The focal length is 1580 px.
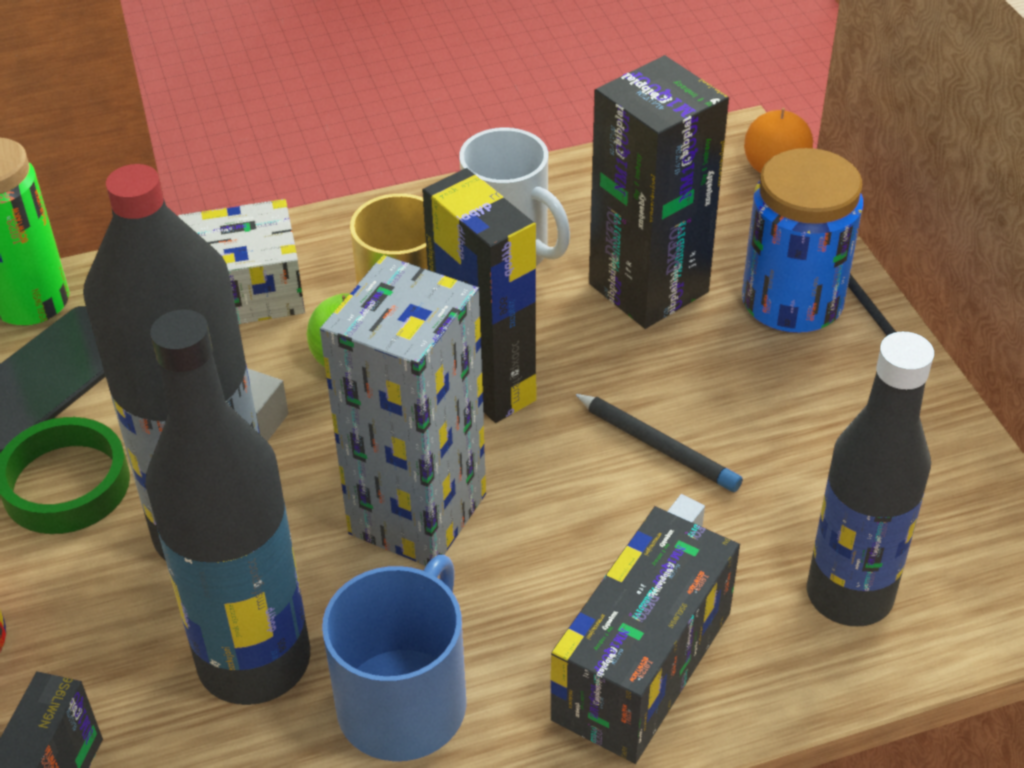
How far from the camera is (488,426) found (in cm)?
119.0

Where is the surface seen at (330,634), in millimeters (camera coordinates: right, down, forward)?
(-111, 154, 970)

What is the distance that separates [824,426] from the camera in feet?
3.890

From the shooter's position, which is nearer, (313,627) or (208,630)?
(208,630)

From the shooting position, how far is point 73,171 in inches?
98.12

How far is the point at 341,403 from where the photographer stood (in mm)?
1016

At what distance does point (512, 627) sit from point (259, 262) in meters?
0.368

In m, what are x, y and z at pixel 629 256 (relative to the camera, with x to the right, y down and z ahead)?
(0.091, -0.099, 1.228)

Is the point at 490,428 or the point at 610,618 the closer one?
the point at 610,618

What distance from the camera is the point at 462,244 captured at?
1.097m

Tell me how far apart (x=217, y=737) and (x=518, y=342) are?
1.148 ft

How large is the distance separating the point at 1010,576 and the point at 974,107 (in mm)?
390

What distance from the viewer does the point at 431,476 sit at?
1031 mm

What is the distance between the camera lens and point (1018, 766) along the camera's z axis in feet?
4.761

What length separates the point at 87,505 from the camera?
3.652ft

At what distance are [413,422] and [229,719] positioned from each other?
8.93 inches

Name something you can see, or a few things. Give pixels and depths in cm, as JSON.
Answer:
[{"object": "box", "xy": [643, 633], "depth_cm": 96.4}]

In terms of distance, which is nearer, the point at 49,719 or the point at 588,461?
the point at 49,719
